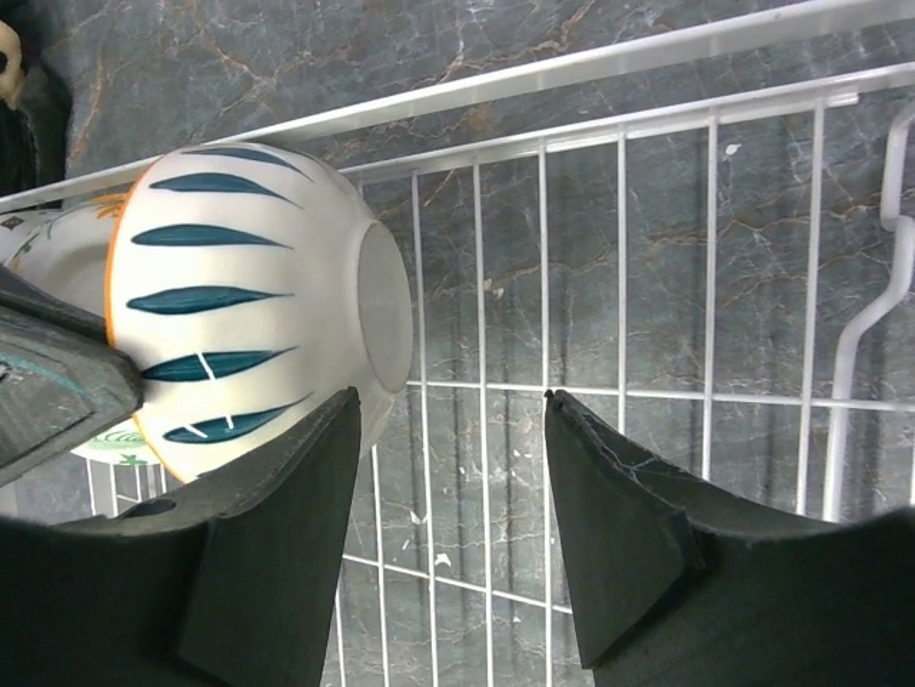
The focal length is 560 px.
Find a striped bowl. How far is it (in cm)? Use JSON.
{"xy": [259, 292], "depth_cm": 13.1}
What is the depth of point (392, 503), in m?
0.300
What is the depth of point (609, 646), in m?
0.088
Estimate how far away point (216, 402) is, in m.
0.130
